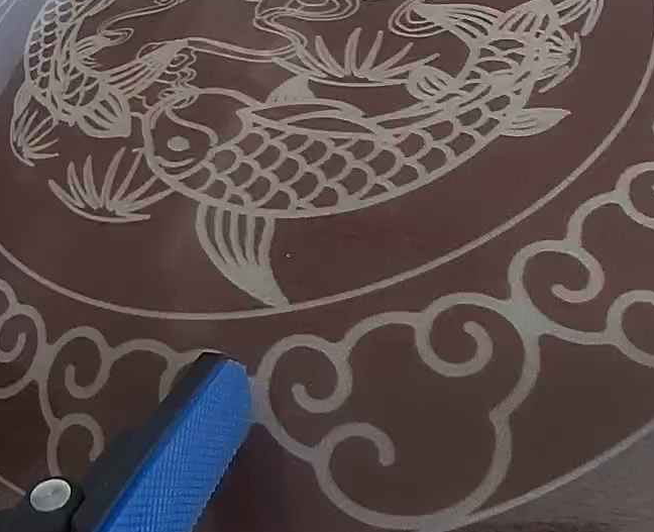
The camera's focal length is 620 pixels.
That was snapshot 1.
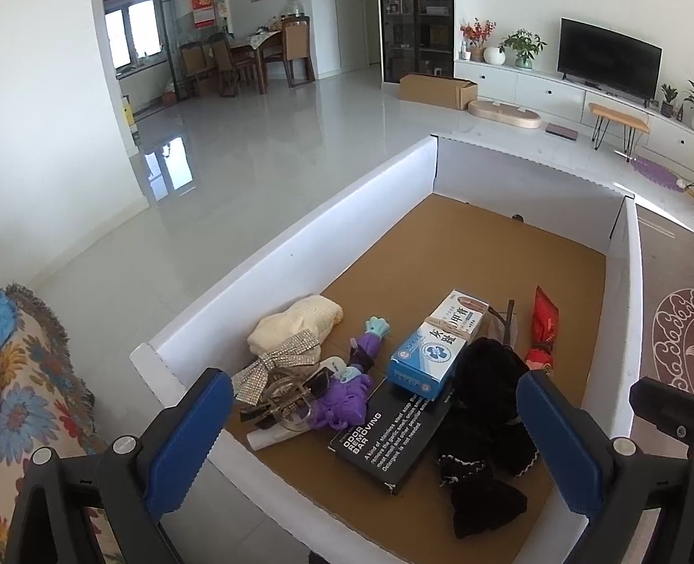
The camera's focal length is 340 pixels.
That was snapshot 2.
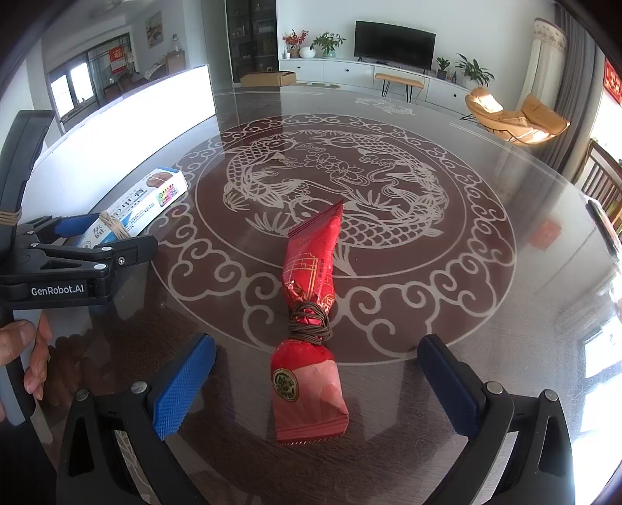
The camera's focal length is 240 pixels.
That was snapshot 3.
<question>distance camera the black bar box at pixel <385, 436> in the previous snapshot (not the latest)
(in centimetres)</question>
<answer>The distance between the lens and the black bar box at pixel <385, 436> in the previous snapshot (not the latest) is 22.8 cm.</answer>
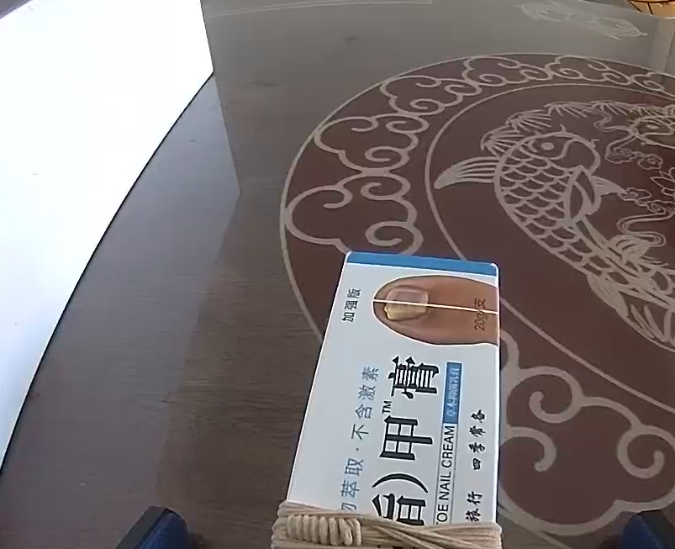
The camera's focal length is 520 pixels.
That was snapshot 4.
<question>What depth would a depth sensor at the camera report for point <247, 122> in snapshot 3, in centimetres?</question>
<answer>The range from the camera to point <247, 122> in snapshot 3 is 29.8 cm.</answer>
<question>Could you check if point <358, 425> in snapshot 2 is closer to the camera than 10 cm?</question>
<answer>No.</answer>
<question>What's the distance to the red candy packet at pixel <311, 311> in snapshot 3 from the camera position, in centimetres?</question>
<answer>The distance between the camera and the red candy packet at pixel <311, 311> in snapshot 3 comes out to 10.0 cm.</answer>
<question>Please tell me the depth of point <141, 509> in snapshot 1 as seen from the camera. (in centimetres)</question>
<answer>The camera is separated from point <141, 509> in snapshot 1 by 8.3 cm.</answer>
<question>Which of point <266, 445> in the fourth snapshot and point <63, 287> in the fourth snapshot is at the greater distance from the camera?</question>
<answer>Ranking point <266, 445> in the fourth snapshot and point <63, 287> in the fourth snapshot by depth, the farther comes out as point <63, 287> in the fourth snapshot.</answer>
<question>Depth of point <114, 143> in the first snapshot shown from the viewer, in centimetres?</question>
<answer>Point <114, 143> in the first snapshot shown lies at roughly 17.5 cm from the camera.</answer>
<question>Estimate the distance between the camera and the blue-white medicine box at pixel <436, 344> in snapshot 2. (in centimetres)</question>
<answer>From the lens, the blue-white medicine box at pixel <436, 344> in snapshot 2 is about 25.8 cm away.</answer>
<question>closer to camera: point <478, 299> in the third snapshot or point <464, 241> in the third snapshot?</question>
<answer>In the comparison between point <478, 299> in the third snapshot and point <464, 241> in the third snapshot, the closer to the camera is point <478, 299> in the third snapshot.</answer>
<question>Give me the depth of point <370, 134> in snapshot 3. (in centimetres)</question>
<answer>Point <370, 134> in snapshot 3 is at a depth of 26.3 cm.</answer>
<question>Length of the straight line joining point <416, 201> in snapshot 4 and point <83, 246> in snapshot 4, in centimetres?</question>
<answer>The distance separating point <416, 201> in snapshot 4 and point <83, 246> in snapshot 4 is roughly 12.9 cm.</answer>
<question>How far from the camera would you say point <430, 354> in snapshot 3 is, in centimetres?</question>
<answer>Looking through the camera, point <430, 354> in snapshot 3 is about 9.3 cm away.</answer>
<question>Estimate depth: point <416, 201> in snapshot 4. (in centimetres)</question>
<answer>Seen from the camera, point <416, 201> in snapshot 4 lies at a depth of 19.3 cm.</answer>
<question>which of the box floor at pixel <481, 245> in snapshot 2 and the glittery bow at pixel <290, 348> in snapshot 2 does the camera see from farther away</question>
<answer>As for the box floor at pixel <481, 245> in snapshot 2 and the glittery bow at pixel <290, 348> in snapshot 2, the farther away is the box floor.</answer>
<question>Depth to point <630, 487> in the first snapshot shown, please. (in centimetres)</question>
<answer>The range from the camera to point <630, 487> in the first snapshot shown is 10.0 cm.</answer>
